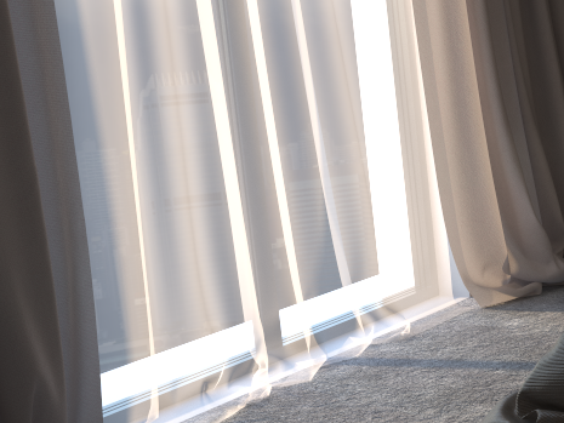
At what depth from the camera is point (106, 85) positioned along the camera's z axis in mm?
2733

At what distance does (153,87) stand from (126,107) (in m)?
0.13

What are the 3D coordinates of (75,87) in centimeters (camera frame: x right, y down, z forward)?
(-50, -31, 271)

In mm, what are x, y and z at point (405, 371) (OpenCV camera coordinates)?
(369, 478, 3194)

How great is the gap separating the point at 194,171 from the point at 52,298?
68cm

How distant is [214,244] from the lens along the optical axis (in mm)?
3030

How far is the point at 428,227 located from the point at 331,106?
2.16 feet

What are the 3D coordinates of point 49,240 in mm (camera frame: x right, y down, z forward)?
(-519, 63, 2527)

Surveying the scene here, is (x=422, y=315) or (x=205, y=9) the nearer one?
(x=205, y=9)

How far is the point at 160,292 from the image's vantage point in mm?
2955

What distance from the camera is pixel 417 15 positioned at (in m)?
3.65

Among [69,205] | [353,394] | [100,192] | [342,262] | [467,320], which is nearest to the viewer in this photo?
[69,205]

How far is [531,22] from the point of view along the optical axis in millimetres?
4062

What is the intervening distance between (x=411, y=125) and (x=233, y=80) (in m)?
0.83

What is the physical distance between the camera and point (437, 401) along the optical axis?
9.45 feet

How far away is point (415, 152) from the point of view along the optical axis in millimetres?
3695

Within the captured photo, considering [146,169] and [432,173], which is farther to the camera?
[432,173]

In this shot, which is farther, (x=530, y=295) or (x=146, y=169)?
(x=530, y=295)

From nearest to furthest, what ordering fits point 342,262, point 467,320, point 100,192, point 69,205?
1. point 69,205
2. point 100,192
3. point 342,262
4. point 467,320

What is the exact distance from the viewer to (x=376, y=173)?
3548mm

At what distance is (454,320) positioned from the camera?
12.2 ft

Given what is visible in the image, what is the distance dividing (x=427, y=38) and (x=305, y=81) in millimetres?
679

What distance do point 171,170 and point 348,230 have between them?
78cm
